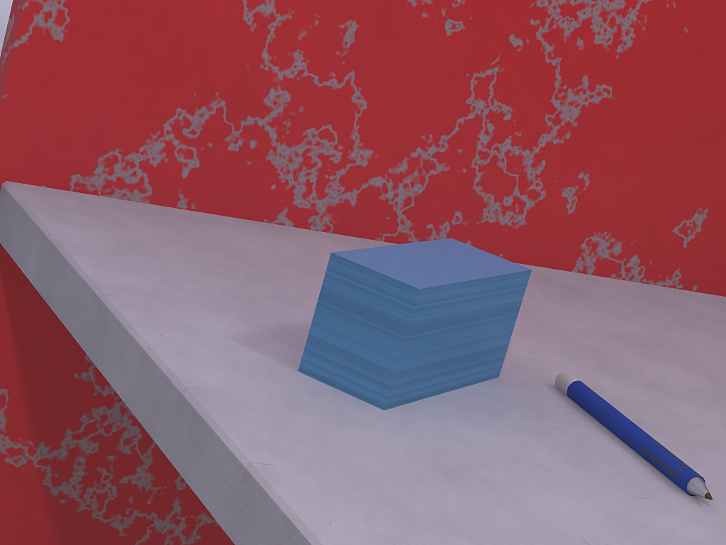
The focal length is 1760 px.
Kindly provide the distance between the block at pixel column 412, row 320 and the pen at pixel column 633, row 436. Measure in millimeters. -> Roughly 118 mm
How long would a straight line from point column 366, row 250 to point column 676, row 194 be? Measure in millimeters. -> Roughly 413 mm
Point column 695, row 492 — depth? Measure in millimeters. -> Roughly 718 mm
What distance separates the block at pixel column 412, row 320 from the camera? Measure in millimeters. -> Roughly 714 mm
